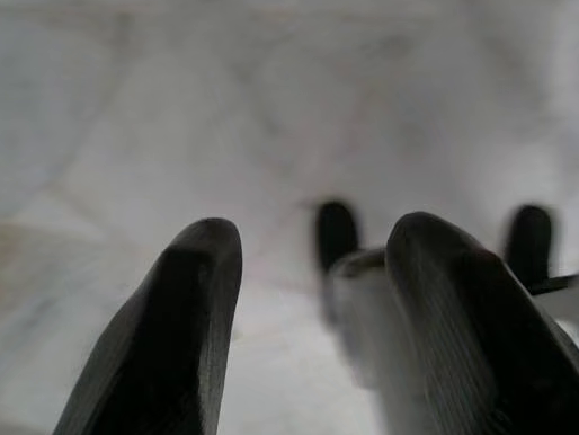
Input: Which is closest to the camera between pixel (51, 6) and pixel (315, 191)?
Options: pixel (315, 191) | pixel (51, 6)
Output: pixel (315, 191)
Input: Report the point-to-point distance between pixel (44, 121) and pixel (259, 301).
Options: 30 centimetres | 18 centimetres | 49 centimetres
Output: 49 centimetres
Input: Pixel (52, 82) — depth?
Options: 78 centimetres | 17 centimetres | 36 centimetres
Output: 78 centimetres
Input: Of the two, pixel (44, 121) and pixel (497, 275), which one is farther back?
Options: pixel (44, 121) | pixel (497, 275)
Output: pixel (44, 121)
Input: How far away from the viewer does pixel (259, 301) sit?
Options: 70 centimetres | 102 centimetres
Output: 70 centimetres
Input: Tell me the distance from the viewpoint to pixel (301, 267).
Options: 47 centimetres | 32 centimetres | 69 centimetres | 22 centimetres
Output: 69 centimetres
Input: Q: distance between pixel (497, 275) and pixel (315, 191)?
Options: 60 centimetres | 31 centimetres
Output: 60 centimetres
